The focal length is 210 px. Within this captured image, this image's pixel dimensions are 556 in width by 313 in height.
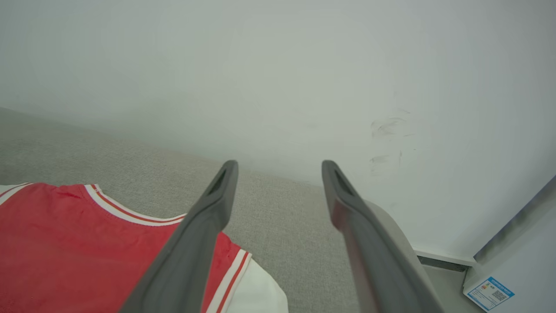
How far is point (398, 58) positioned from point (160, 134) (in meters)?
0.66

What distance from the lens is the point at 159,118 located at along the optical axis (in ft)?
1.94

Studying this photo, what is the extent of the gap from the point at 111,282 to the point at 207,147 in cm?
45.5

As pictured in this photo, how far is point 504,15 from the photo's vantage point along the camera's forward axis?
0.42 meters

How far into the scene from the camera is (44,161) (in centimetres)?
30.9

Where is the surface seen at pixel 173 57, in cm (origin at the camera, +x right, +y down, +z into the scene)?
(-25.4, -23.9, 51.5)

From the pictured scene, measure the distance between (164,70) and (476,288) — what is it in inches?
44.74

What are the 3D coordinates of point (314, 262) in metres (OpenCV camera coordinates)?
(0.051, 0.144, 0.279)

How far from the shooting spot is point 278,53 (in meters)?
0.49

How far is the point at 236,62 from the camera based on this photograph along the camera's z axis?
509 mm

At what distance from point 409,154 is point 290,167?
33.3cm

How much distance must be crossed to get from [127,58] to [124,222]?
1.537 ft

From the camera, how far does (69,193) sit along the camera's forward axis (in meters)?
0.26

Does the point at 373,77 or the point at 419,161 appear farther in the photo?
the point at 419,161

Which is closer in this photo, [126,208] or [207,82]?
[126,208]

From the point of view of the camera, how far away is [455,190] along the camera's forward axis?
617mm

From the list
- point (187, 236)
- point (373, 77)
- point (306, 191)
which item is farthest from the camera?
point (373, 77)

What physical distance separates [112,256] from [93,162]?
0.20 m

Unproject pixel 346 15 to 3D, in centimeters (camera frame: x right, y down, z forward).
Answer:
(15.1, -30.0, 44.9)

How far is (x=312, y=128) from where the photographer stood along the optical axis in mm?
567

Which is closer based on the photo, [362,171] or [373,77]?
[373,77]

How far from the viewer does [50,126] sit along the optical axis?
1.332ft

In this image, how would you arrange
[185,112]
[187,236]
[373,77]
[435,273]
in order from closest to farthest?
[187,236] → [373,77] → [185,112] → [435,273]
